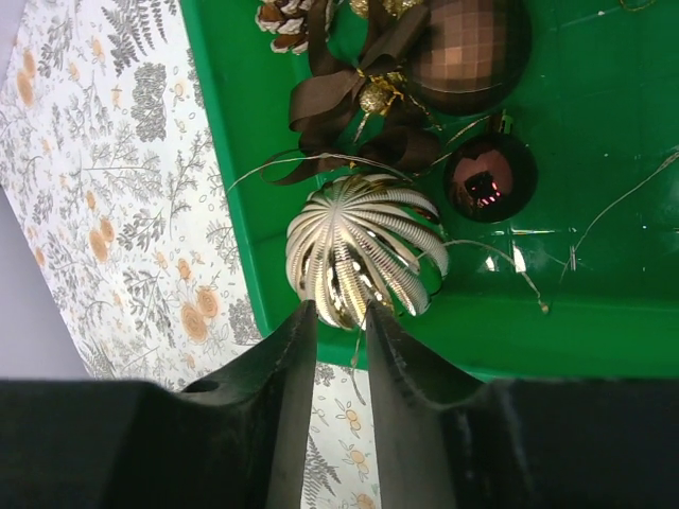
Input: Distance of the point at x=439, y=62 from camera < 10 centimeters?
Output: no
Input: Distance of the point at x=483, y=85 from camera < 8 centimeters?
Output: no
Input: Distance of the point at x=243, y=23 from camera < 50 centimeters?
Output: yes
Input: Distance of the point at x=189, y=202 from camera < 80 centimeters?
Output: yes
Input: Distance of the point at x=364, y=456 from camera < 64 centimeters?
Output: yes
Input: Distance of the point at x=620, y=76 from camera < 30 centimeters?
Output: yes
